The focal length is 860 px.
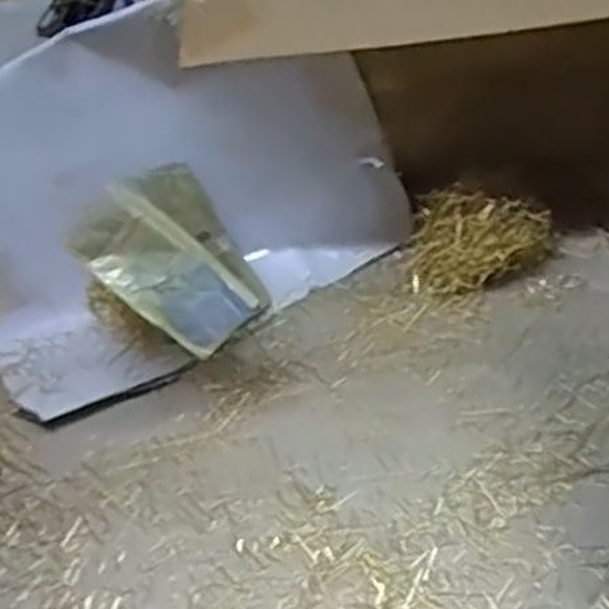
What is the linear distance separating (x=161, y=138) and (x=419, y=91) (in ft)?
0.736

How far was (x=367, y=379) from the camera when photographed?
2.261 ft

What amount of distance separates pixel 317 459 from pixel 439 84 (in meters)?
0.333

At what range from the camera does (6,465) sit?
685mm

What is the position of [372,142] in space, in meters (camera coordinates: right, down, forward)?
(0.061, -0.144, 0.755)

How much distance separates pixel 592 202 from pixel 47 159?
480mm

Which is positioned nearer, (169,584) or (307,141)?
(169,584)

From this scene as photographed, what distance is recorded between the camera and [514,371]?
26.56 inches

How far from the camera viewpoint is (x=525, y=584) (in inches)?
22.02

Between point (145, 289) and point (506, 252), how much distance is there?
30.0 cm

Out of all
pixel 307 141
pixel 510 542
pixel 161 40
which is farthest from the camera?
pixel 307 141

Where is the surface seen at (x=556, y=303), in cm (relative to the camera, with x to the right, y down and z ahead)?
(21.2, -0.1, 71.4)

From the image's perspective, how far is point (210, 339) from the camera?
2.063ft

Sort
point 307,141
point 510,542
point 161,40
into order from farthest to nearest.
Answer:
point 307,141 → point 161,40 → point 510,542

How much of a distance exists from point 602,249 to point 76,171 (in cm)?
45.8

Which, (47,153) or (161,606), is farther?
(47,153)

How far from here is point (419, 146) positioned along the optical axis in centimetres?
76.1

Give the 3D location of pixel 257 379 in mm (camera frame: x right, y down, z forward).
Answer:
(-37, 60, 703)

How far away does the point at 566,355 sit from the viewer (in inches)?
26.71

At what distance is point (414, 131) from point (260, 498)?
1.121ft

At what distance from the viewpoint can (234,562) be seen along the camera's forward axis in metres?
0.600

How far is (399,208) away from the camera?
78.1 cm

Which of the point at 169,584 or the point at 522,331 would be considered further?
the point at 522,331
